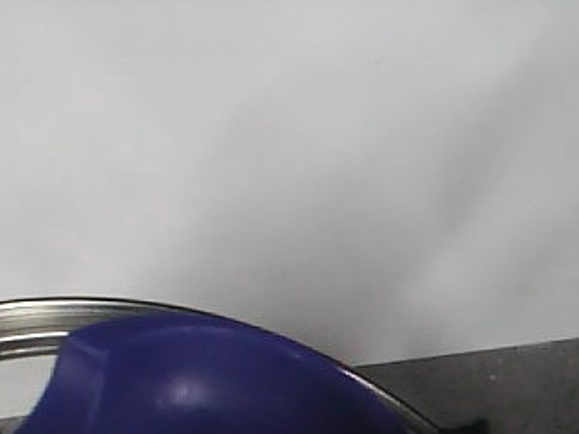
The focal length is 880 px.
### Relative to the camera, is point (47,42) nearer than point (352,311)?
Yes

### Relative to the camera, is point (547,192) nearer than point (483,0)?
No

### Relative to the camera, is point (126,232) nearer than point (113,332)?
No

